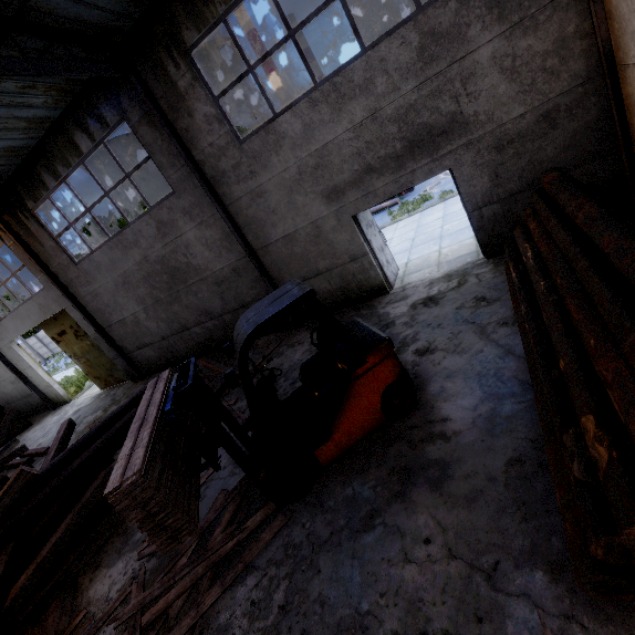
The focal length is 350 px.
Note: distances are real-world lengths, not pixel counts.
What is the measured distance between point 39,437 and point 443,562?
1802cm

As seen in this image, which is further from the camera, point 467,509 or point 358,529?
point 358,529

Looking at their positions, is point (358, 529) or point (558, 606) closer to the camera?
point (558, 606)

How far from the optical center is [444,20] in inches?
230

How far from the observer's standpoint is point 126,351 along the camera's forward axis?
14178 millimetres

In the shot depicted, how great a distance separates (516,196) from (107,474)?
31.0ft

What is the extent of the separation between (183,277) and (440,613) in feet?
33.6

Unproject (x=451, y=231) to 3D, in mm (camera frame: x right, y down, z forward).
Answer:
(4140, -2656, 10682)

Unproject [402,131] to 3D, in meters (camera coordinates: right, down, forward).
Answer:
(1.70, -3.75, 6.94)

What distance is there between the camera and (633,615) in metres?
2.46

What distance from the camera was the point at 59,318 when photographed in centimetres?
1480

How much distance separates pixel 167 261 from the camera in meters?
10.9

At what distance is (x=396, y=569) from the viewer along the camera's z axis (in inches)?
140

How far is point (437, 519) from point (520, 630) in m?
1.08

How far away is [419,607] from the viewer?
3.18 m

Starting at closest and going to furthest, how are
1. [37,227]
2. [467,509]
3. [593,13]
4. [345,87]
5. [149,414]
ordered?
[467,509]
[149,414]
[593,13]
[345,87]
[37,227]

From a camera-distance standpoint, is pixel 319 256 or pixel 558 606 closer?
pixel 558 606

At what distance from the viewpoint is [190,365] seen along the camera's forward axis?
16.2 feet

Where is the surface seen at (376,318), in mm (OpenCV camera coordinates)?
(1400, -6, 8279)

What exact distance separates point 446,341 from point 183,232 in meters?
7.78

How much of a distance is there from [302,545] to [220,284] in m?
7.89

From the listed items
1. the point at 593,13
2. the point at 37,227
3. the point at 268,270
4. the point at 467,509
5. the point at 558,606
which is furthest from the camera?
the point at 37,227

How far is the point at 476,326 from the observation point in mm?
6027
